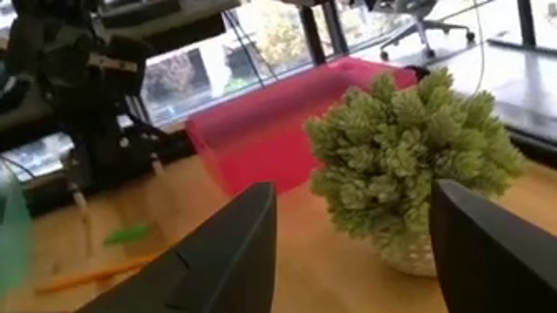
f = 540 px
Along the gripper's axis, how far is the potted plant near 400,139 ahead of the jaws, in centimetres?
22.3 centimetres.

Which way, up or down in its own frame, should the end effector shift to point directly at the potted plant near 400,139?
Down.

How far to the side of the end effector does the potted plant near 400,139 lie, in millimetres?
Right: 48 millimetres.

